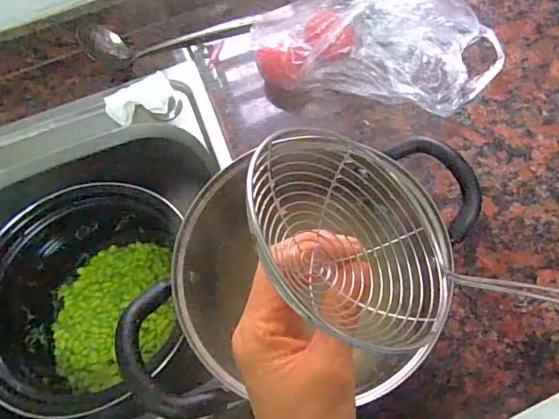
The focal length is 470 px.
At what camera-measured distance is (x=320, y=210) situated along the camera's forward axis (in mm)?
238

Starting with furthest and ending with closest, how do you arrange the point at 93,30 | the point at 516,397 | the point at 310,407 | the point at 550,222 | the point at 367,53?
the point at 93,30
the point at 367,53
the point at 550,222
the point at 516,397
the point at 310,407

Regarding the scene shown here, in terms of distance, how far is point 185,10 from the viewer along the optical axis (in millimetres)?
626

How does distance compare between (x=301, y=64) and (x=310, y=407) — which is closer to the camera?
(x=310, y=407)

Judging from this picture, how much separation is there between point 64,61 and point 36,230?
209mm

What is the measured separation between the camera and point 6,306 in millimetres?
567

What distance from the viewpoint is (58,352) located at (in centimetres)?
60.0

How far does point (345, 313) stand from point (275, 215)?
0.177 ft

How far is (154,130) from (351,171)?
0.400 m

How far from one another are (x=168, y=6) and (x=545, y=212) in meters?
0.520

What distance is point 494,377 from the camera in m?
0.426

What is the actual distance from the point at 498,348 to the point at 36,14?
63.5 cm

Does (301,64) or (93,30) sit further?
(93,30)

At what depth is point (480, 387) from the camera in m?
0.426

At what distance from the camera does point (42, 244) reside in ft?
1.953

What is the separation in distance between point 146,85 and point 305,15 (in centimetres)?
20.7

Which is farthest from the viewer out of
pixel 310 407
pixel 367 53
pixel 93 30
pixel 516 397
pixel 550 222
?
pixel 93 30

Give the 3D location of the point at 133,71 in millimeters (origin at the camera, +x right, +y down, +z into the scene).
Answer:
(-183, -177, 628)

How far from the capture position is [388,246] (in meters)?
0.239

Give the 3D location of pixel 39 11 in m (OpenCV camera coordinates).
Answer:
(-0.279, -0.234, 0.593)

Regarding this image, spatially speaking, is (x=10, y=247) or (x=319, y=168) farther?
(x=10, y=247)

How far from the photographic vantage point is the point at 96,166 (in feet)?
2.290

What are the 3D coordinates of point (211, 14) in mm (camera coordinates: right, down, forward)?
(-87, -258, 633)
